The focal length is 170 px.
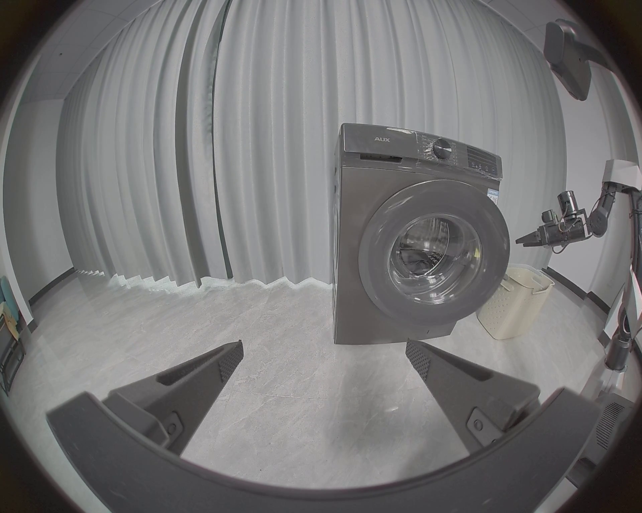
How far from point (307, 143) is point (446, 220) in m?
0.77

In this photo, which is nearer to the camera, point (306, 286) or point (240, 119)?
point (240, 119)

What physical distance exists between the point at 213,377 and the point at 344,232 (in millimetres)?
486

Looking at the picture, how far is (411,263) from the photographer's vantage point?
0.66m

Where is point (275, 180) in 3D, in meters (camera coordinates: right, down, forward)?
(-0.256, -0.423, 0.911)

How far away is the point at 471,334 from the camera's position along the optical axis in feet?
2.29

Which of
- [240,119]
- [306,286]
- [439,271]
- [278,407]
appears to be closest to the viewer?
[278,407]

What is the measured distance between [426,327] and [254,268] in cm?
106.3

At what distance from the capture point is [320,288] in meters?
1.17

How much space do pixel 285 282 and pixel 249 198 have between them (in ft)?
2.05

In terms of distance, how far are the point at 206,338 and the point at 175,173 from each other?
0.95 m

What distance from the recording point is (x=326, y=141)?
797mm

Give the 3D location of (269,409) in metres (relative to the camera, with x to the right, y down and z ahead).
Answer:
(-0.176, 0.529, 0.459)

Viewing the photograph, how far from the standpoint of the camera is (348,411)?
459 mm

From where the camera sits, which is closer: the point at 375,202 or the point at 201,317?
the point at 375,202

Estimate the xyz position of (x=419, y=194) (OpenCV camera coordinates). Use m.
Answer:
(0.295, -0.184, 0.457)

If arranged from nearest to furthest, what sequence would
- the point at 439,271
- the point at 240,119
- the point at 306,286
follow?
the point at 439,271
the point at 240,119
the point at 306,286

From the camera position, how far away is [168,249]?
3.044ft

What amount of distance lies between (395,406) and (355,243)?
58.9 centimetres

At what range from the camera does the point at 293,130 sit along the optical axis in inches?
31.36

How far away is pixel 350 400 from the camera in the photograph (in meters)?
0.50

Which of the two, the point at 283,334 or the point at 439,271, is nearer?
the point at 439,271

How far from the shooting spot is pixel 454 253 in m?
0.54
